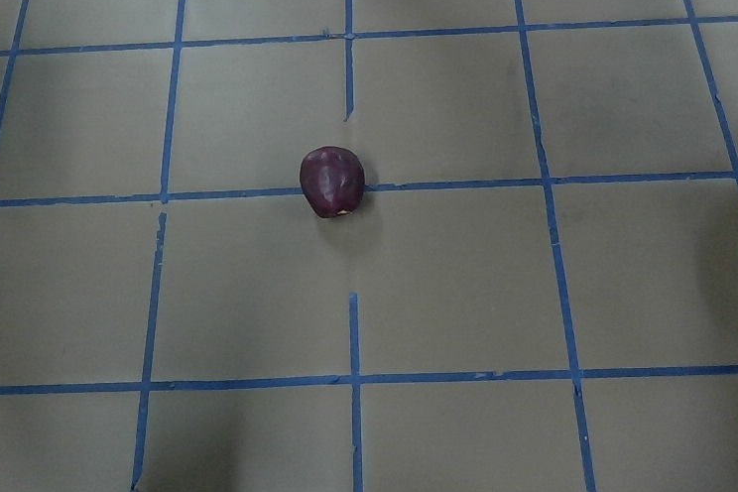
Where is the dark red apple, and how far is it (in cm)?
(331, 179), 81.6 cm
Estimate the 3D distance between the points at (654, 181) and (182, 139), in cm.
61.2
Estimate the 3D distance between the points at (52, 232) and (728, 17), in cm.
95.2
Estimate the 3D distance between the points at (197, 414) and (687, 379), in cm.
54.7
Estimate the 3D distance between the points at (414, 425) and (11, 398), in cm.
46.2
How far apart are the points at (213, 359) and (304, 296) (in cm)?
12.8
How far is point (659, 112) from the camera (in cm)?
90.5
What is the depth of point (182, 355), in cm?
80.5
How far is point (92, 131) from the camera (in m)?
0.94
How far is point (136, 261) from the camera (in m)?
0.86
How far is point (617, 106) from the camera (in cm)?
91.2
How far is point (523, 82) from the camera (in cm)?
94.0
